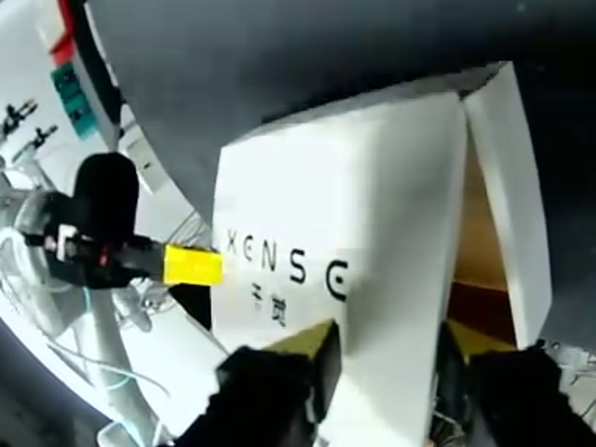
Check whether the point at x=175, y=316 lies at a greater depth than the point at x=244, y=44. (Y/N) Y.
Tell me if the point at x=190, y=324 is farther away than the point at x=426, y=404. (Y/N) Y.
Give me the depth of the point at x=140, y=214. Give it in m. Leave out the unit. 2.86
In this picture, how far from the camera is the point at x=222, y=328, in m? Leave out the unit. 0.23
Between the point at x=168, y=318 and the point at x=190, y=324, what's the distance, in m? Leave out the unit. 0.25
